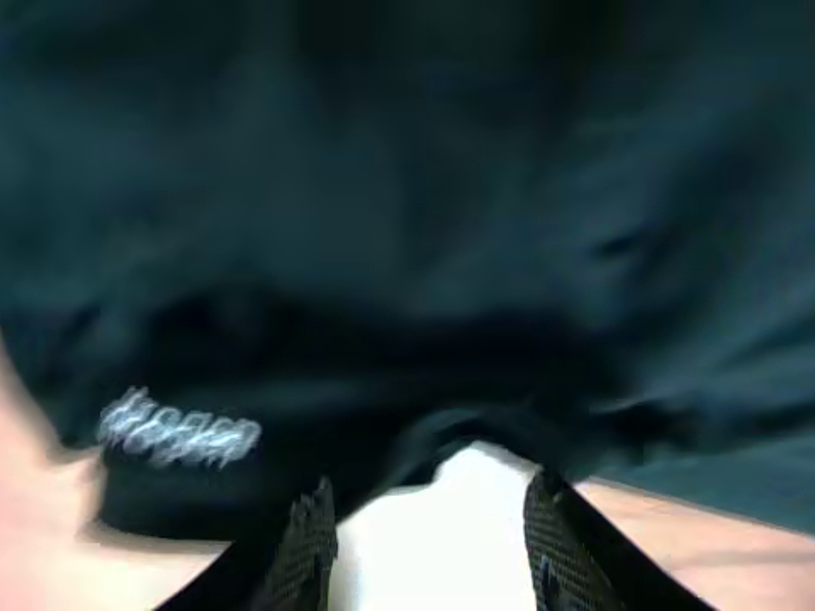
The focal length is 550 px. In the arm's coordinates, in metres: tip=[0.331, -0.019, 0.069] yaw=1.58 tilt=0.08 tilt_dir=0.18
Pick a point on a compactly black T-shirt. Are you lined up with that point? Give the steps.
Compactly black T-shirt: pixel (348, 235)
Spot straight below the gripper: (424, 286)
Error right in the image ≈ -0.021 m
Error up in the image ≈ 0.016 m
Image right, in the arm's axes = (cos(yaw), sin(yaw)) = (cos(1.58), sin(1.58)) = (-0.009, 1.000)
Image up, in the arm's axes = (-sin(yaw), cos(yaw)) = (-1.000, -0.009)
Move = error right × image right + error up × image up = -0.021 × (-0.009, 1.000) + 0.016 × (-1.000, -0.009) = (-0.016, -0.021) m
Goal = tip + move = (0.331, -0.019) + (-0.016, -0.021) = (0.315, -0.040) m
Length of the move = √((-0.016)² + (-0.021)²) = 0.026 m
Lined up (within 0.02 m)? 0.026 ≥ 0.02, so no
